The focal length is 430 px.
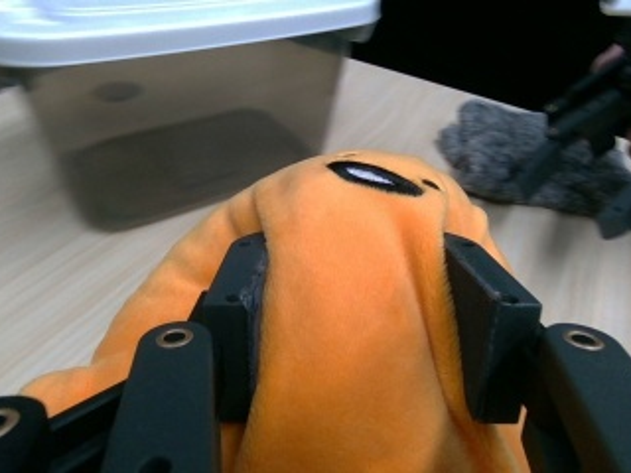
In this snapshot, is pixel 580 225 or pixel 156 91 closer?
pixel 156 91

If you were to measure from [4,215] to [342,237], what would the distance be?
0.30m

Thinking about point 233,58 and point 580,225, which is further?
point 580,225

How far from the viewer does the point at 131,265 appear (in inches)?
10.60

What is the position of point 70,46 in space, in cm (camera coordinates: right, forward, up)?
(-11.1, 19.2, 8.6)

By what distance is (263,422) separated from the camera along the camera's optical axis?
0.254 ft

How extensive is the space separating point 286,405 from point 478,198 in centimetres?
31.8

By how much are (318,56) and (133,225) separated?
171 millimetres

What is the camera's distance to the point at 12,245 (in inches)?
10.69

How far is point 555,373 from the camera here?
0.211 feet

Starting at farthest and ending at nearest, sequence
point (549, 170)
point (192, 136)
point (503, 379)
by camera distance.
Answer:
point (549, 170) > point (192, 136) > point (503, 379)

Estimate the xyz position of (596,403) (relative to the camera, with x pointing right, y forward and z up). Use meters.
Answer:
(0.036, 0.055, -0.022)

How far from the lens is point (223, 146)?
11.58 inches

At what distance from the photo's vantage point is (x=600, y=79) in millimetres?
292

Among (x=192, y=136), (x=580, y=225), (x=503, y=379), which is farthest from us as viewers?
(x=580, y=225)

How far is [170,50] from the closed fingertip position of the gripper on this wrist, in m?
0.17

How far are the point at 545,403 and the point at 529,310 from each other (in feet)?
0.05

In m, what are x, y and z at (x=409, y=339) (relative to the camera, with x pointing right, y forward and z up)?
(0.018, 0.084, -0.020)

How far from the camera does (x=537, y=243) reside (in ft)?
1.05

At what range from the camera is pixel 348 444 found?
7.8cm

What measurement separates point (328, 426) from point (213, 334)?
2.7 cm

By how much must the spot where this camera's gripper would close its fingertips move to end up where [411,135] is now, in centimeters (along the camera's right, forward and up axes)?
(8.5, 30.8, 10.7)

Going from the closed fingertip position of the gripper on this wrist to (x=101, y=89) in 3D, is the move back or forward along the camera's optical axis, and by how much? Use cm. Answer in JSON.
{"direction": "forward", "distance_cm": 10.8}

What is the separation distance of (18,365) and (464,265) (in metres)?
0.23

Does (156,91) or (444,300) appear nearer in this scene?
(444,300)

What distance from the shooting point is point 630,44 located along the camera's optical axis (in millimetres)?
268

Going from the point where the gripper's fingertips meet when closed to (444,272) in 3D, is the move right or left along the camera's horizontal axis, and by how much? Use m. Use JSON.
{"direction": "right", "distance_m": 0.019}
